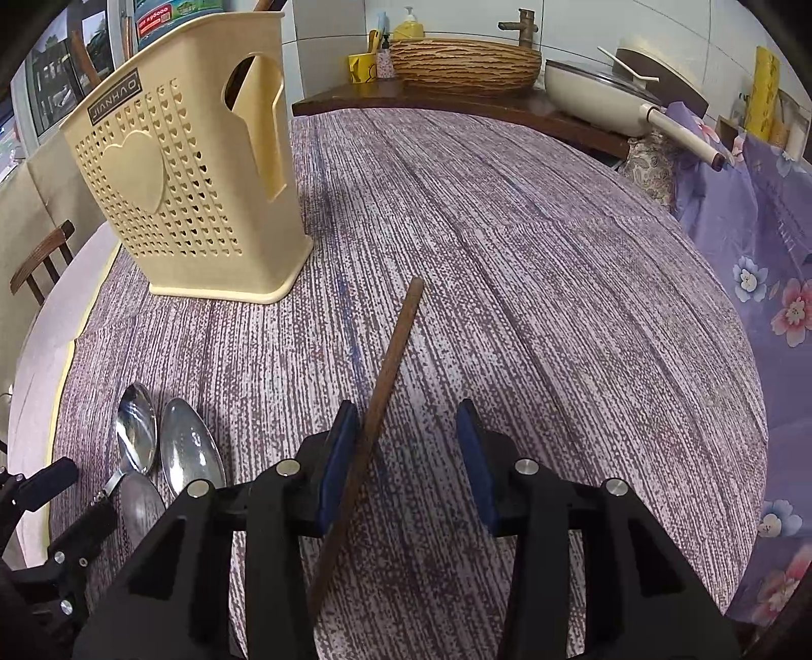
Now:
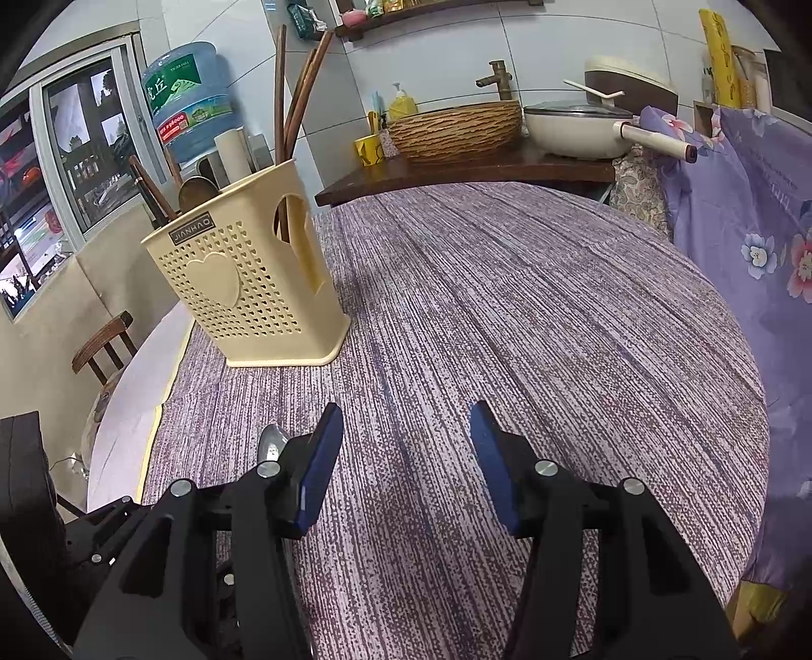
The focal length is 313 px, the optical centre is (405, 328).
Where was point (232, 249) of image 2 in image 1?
[158, 124]
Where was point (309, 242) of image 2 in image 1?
[275, 127]
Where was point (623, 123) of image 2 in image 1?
[652, 107]
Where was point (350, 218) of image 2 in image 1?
[330, 127]
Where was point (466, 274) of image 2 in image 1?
[471, 211]
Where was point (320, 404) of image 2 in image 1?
[258, 365]
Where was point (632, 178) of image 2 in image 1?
[644, 162]
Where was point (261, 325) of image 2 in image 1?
[190, 241]
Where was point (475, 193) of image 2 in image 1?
[480, 127]
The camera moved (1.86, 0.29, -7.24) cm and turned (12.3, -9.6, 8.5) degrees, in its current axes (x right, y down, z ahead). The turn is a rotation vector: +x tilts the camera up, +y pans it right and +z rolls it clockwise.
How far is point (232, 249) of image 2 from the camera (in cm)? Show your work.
Same point in image 1: (158, 124)
Lens distortion: too large to triangulate
Depth: about 18.4 cm
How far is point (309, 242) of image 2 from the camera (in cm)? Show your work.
Same point in image 1: (275, 127)
Lens distortion: too large to triangulate
Depth: about 22.4 cm
